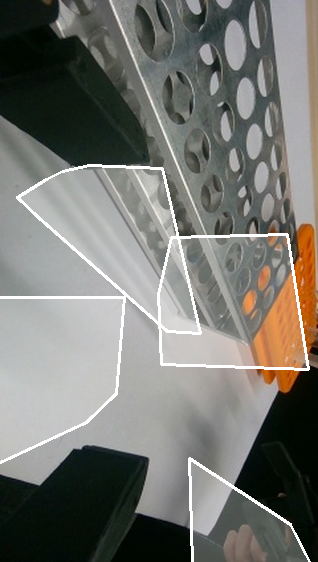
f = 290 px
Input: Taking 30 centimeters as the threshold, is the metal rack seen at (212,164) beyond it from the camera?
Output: No
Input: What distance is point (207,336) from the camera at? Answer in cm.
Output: 32.4 centimeters
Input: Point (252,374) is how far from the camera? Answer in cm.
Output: 44.7 centimeters
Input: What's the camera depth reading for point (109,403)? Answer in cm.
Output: 23.6 centimeters
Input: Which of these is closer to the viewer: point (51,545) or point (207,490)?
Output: Point (51,545)
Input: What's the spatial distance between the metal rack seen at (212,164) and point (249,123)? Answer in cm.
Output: 3.9 centimeters
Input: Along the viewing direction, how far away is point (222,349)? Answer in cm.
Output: 35.5 centimeters
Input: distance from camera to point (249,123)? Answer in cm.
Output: 15.4 centimeters
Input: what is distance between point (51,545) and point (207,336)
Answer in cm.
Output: 27.5 centimeters
